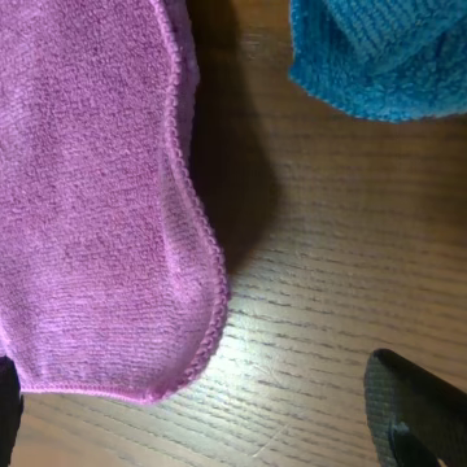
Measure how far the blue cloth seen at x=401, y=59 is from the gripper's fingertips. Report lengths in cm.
8.8 centimetres
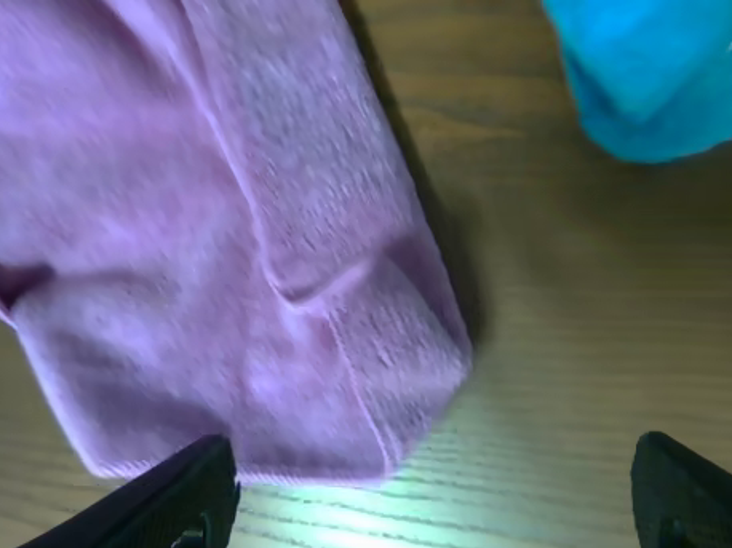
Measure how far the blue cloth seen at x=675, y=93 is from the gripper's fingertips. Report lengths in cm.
14.5 centimetres
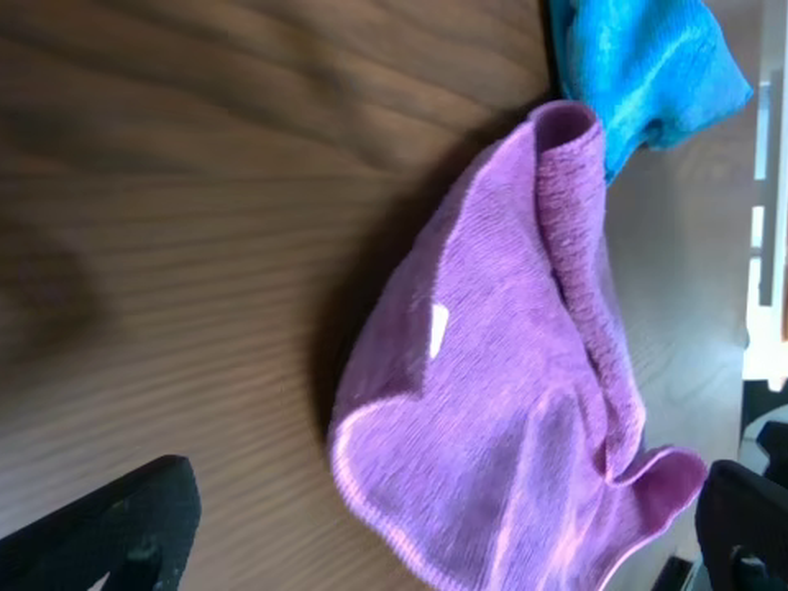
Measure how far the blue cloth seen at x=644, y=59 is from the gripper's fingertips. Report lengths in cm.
22.8 centimetres
